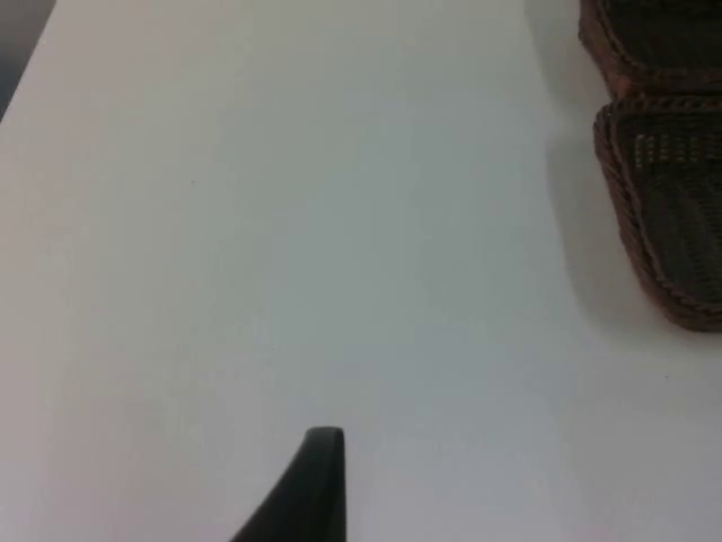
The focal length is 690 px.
- Tell me: point (x=432, y=524) or point (x=522, y=316), which is nearer the camera? Tell me briefly.
- Point (x=432, y=524), I think.
- Report the depth value at point (x=536, y=23). Answer in mm. Tell me briefly.
- About 661 millimeters from the camera.
- I wonder if point (x=430, y=288) is further away from the camera than point (x=67, y=111).
- No
